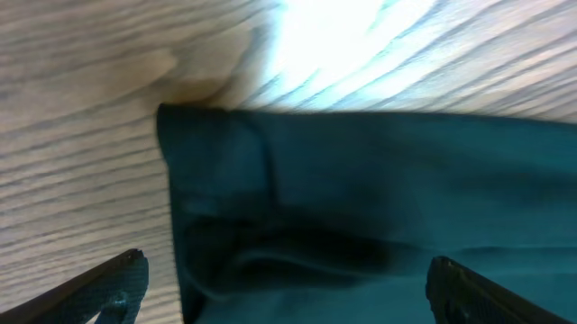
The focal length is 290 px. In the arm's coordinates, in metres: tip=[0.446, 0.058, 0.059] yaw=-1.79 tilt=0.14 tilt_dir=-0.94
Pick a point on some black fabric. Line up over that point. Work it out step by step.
Black fabric: pixel (323, 201)
Where the gripper would land: (276, 187)
Offset right in the picture ~ 0.025 m
Offset up in the picture ~ -0.010 m
Picture right, in the arm's axes = (cos(yaw), sin(yaw)) = (cos(-1.79), sin(-1.79)) = (-0.217, -0.976)
Picture up, in the arm's axes = (-sin(yaw), cos(yaw)) = (0.976, -0.217)
Move = offset right * picture right + offset up * picture up = 0.025 * (-0.217, -0.976) + (-0.010) * (0.976, -0.217) = (-0.015, -0.022) m
Target = tip + move = (0.446, 0.058) + (-0.015, -0.022) = (0.431, 0.036) m
Length of the move = sqrt((-0.015)**2 + (-0.022)**2) = 0.027 m
Lined up already (within 0.02 m)? 0.027 >= 0.02, so no
